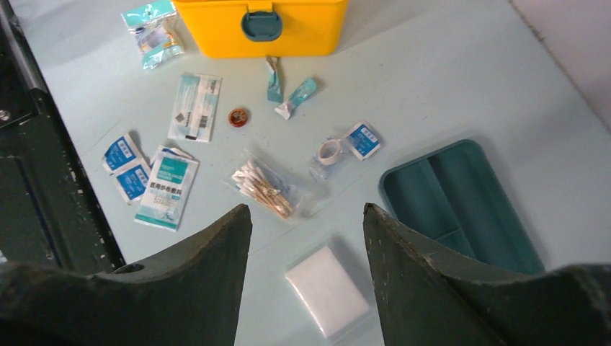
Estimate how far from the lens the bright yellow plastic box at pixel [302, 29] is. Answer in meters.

0.410 meters

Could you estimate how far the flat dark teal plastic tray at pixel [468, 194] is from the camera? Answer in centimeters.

43.6 centimeters

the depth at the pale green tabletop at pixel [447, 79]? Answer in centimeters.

47.4 centimeters

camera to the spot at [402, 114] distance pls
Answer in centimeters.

46.1 centimeters

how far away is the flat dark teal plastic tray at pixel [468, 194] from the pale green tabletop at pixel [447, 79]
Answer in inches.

7.0 inches

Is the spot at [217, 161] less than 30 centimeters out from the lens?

no

